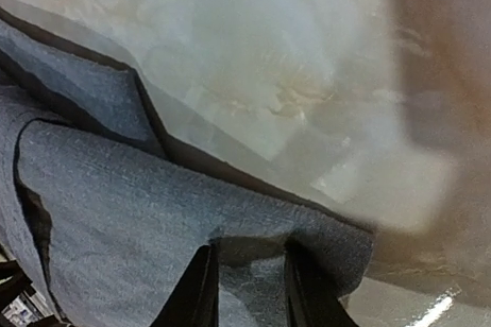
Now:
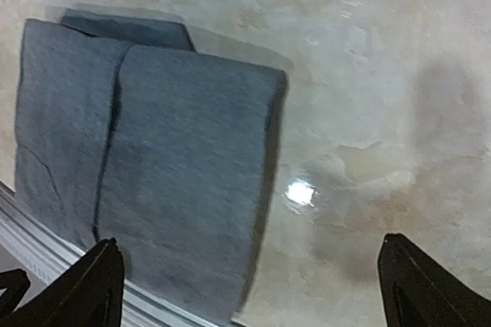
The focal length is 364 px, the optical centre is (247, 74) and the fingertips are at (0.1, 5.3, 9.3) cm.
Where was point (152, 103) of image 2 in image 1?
[96, 231]
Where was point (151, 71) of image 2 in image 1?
[74, 196]
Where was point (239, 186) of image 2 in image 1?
out of view
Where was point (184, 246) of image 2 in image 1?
out of view
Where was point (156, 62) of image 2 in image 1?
[77, 183]
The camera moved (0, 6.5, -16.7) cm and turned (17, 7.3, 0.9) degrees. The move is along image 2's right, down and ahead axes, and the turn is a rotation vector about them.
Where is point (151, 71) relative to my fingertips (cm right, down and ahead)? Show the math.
Same point in image 1: (74, 196)
Lens distortion: large, but it mostly cancels out here
Corrected for the turn = (74, 196) rotated by (-17, -7.3, -0.9) degrees = (-21, 356)
Disparity in y = 356 - 71 = 285 px
Pixels from centre = 356 - 74 = 282 px
Depth = (focal length * move down - pixels from centre * move ahead) / disparity = (364 * 6.5 - 282 * (-16.7)) / 285 = (2366 - (-4709.4)) / 285 = 7075.4 / 285 = 24.8 cm
Right of the camera ~ -6.7 cm
Down from the camera ~ -0.2 cm
Offset = (right, down, depth) - fingertips = (-6.7, -0.2, 24.8) - (0.1, 5.3, 9.3) = (-6.8, -5.5, 15.5) cm
Between the fingers? no
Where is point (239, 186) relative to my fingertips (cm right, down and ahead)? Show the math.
Same point in image 1: out of view, so can't triangulate
Estimated depth ~ 23.4 cm
Right of the camera ~ -0.5 cm
Down from the camera ~ 7.5 cm
Offset = (right, down, depth) - fingertips = (-0.5, 7.5, 23.4) - (0.1, 5.3, 9.3) = (-0.6, 2.2, 14.1) cm
Between the fingers? no
